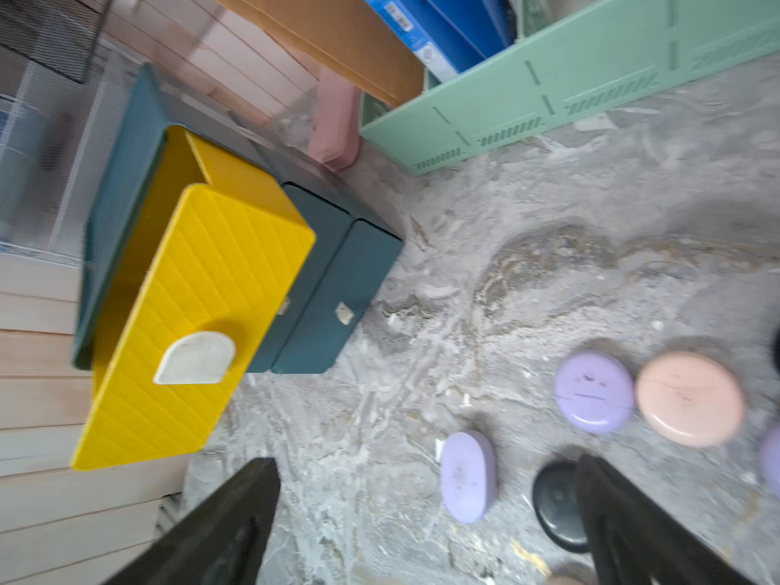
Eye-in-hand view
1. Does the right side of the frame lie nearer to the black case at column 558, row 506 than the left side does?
yes
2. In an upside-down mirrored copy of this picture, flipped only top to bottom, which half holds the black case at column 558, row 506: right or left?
right
